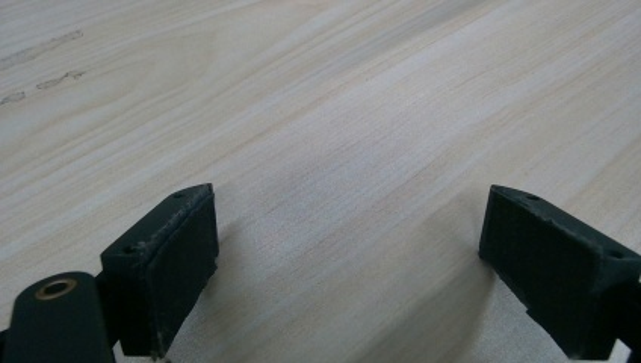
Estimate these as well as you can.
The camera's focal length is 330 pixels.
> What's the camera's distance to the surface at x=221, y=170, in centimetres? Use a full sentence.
The surface at x=221, y=170 lies at roughly 15.2 centimetres from the camera.
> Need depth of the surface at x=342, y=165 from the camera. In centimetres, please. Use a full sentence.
Relative to the camera, the surface at x=342, y=165 sits at a depth of 15.2 centimetres.
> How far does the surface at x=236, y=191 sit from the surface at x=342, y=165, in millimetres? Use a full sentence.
The surface at x=236, y=191 lies at a distance from the surface at x=342, y=165 of about 49 millimetres.
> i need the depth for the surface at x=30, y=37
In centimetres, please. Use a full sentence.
The camera is separated from the surface at x=30, y=37 by 19.8 centimetres.
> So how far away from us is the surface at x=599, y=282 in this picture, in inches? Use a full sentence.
In camera coordinates, the surface at x=599, y=282 has a depth of 2.6 inches.
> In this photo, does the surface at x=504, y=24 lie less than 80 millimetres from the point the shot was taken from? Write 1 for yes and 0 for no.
0
